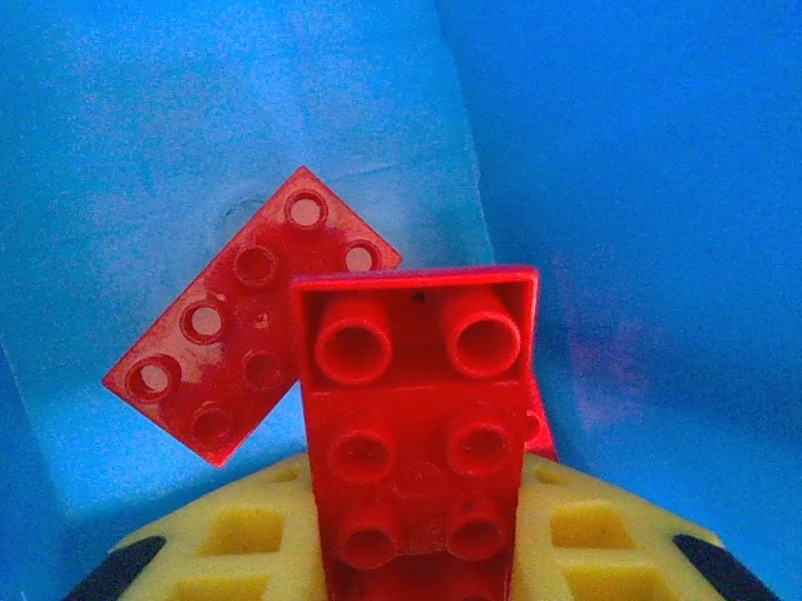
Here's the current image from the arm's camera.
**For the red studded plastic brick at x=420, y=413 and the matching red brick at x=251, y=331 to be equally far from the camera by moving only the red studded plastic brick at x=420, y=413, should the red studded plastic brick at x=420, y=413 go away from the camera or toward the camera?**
Away from the camera.

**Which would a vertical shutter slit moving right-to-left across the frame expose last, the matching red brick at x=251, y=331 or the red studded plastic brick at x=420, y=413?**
The matching red brick.

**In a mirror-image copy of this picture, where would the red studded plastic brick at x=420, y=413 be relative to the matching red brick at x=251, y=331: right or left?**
Left.

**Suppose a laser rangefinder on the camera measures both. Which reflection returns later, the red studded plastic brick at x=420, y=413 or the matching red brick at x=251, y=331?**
The matching red brick.

